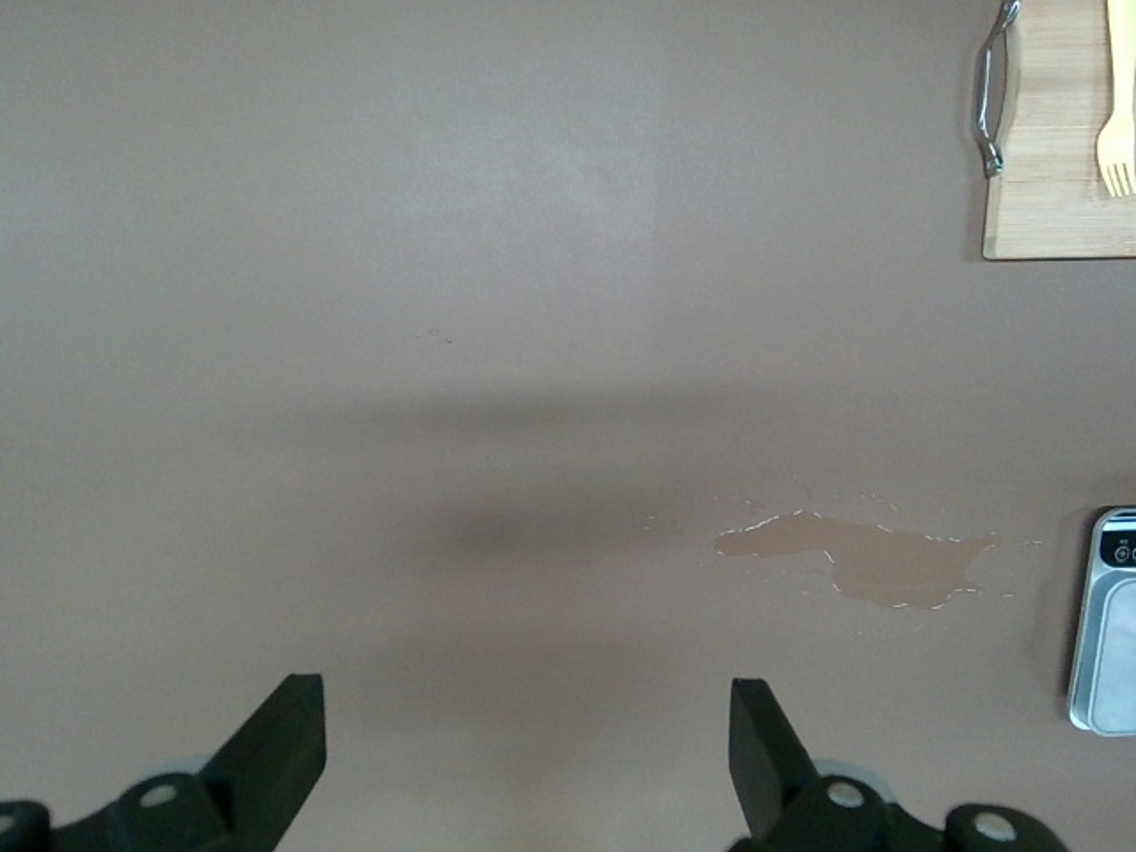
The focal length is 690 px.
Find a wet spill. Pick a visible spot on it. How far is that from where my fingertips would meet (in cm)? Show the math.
Where the fingertips would meet: pixel (530, 693), depth ≈ 16.4 cm
Wet spill: pixel (881, 567), depth ≈ 57.3 cm
Ahead = object depth - fingertip depth = 57.3 - 16.4 = 40.9 cm
Right of the fingertips ≈ 26.8 cm
Down from the fingertips ≈ 4.9 cm
Straight-line distance = sqrt(ahead^2 + right^2 + down^2) = sqrt(40.9^2 + 26.8^2 + 4.9^2) = 49.1 cm
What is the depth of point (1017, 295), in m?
0.526
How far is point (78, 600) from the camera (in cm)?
55.1
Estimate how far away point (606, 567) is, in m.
0.563
